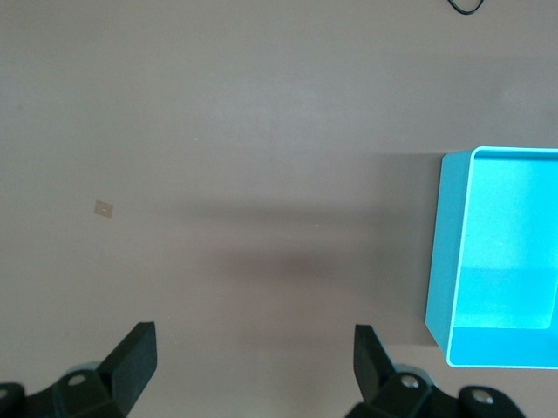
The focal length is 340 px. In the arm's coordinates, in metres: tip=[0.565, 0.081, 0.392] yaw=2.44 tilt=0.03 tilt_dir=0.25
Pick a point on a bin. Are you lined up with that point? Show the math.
Bin: at (445, 261)
Spot straight below the gripper: (276, 213)
Error right in the image ≈ 0.260 m
Error up in the image ≈ -0.070 m
Image right, in the arm's axes = (cos(yaw), sin(yaw)) = (cos(2.44), sin(2.44)) = (-0.764, 0.645)
Image up, in the arm's axes = (-sin(yaw), cos(yaw)) = (-0.645, -0.764)
Move = error right · image right + error up · image up = 0.260 · (-0.764, 0.645) + (-0.070) · (-0.645, -0.764) = (-0.153, 0.221) m
New position = tip + move = (0.565, 0.081) + (-0.153, 0.221) = (0.412, 0.302) m
Distance to move = √((-0.153)² + 0.221²) = 0.269 m
Lined up (within 0.02 m)? 0.269 ≥ 0.02, so no
